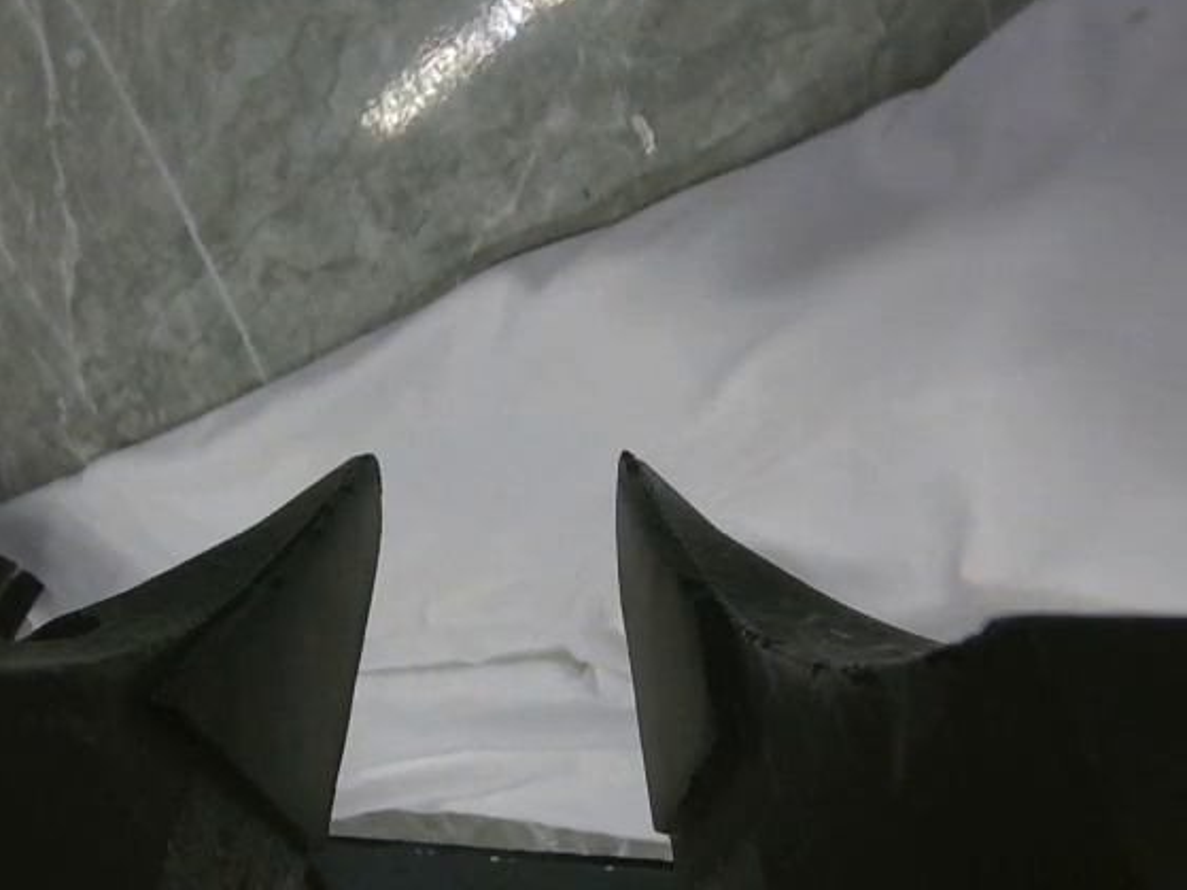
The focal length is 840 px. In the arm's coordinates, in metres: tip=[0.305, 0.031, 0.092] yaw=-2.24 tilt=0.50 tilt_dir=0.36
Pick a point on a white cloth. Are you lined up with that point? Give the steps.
White cloth: pixel (897, 343)
Spot straight below the gripper: (643, 279)
Error right in the image ≈ 0.061 m
Error up in the image ≈ -0.003 m
Image right, in the arm's axes = (cos(yaw), sin(yaw)) = (cos(-2.24), sin(-2.24)) = (-0.620, -0.784)
Image up, in the arm's axes = (-sin(yaw), cos(yaw)) = (0.784, -0.620)
Move = error right × image right + error up × image up = 0.061 × (-0.620, -0.784) + (-0.003) × (0.784, -0.620) = (-0.040, -0.046) m
Goal = tip + move = (0.305, 0.031) + (-0.040, -0.046) = (0.265, -0.015) m
Distance to move = √((-0.040)² + (-0.046)²) = 0.061 m
Lined up (within 0.02 m)? 0.061 ≥ 0.02, so no
